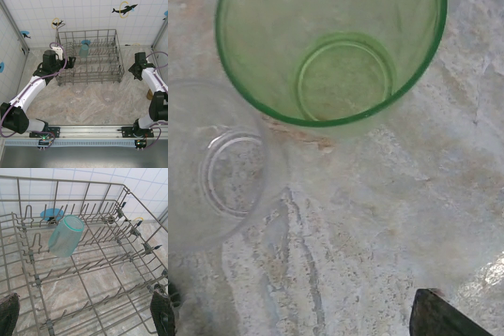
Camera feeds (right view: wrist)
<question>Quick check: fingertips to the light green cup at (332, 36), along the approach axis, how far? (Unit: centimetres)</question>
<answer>16.7</answer>
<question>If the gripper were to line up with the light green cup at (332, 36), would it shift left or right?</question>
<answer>right</answer>
